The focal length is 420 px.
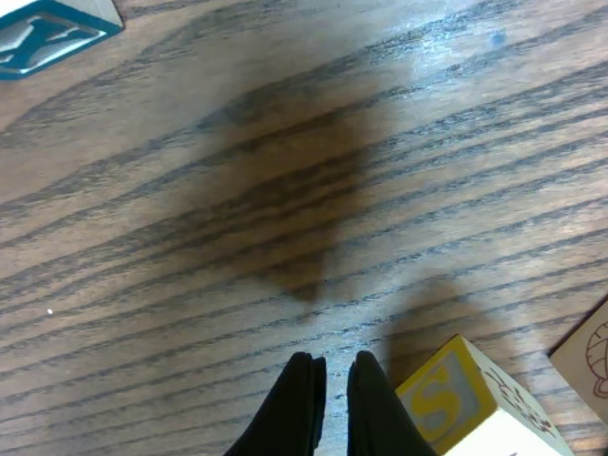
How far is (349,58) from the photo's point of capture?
0.313 ft

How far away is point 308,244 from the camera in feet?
0.355

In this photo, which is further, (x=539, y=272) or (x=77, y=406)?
(x=77, y=406)

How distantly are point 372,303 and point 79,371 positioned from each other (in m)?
0.087

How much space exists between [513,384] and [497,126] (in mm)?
67

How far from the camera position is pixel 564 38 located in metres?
0.091

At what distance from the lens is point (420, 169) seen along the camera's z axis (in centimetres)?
10.1

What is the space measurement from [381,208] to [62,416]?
114 mm

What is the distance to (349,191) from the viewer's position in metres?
0.104

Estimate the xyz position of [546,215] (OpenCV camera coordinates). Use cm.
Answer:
(6.1, -0.3, 10.2)

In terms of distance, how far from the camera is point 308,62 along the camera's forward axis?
96 millimetres

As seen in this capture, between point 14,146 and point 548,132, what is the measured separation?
130 millimetres

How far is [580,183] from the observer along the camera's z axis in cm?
9.9

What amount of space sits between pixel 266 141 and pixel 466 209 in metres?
0.053

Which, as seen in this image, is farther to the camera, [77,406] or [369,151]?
[77,406]

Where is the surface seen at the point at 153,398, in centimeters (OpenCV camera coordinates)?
(-4.4, 5.0, 12.5)

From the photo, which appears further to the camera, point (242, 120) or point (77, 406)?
point (77, 406)

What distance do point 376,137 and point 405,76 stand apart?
1.5 centimetres

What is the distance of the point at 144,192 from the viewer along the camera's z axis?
10.8 centimetres

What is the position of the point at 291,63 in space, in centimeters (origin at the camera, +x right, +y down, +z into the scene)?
(-0.3, -3.8, 9.7)

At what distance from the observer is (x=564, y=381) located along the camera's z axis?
4.51 inches
